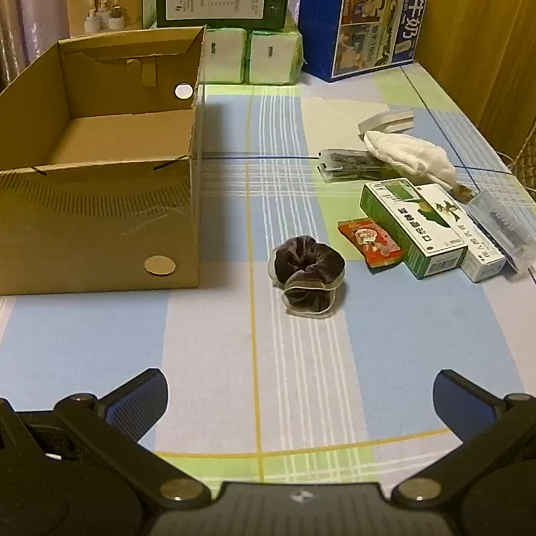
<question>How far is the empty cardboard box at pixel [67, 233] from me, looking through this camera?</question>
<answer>26.6cm.</answer>
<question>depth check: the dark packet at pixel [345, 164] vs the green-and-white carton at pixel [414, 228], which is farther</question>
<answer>The dark packet.</answer>
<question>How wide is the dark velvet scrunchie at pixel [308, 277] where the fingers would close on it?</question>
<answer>6.0cm.</answer>
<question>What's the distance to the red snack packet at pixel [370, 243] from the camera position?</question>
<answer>38.0cm.</answer>
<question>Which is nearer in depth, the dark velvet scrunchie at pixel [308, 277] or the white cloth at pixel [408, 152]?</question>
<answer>The dark velvet scrunchie.</answer>
